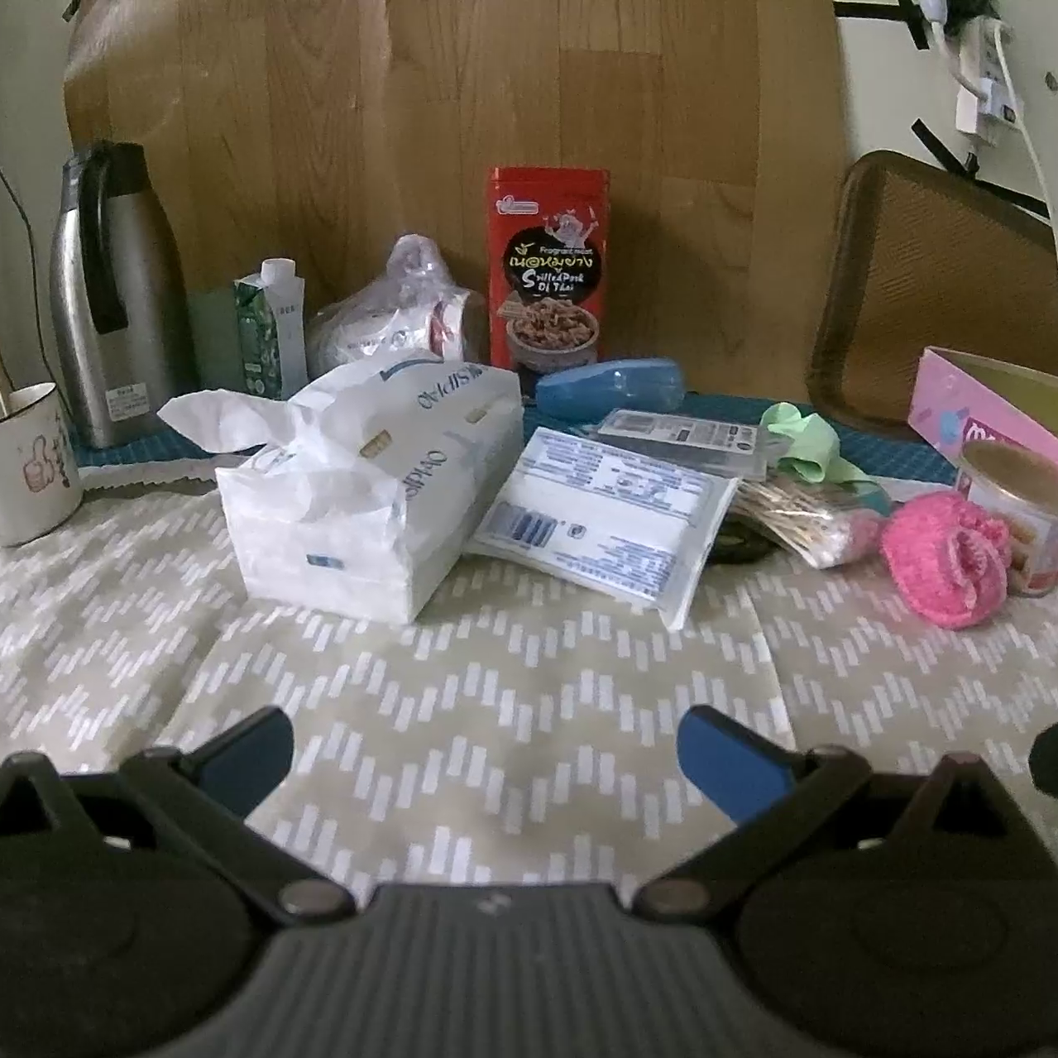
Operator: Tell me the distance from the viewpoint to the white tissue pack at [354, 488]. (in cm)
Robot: 21.2
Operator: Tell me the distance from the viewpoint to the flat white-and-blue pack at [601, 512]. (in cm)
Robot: 25.3
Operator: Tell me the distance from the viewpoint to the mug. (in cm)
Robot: 28.8
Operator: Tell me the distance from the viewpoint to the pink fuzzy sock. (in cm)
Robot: 20.1
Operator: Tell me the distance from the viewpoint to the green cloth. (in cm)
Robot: 31.5
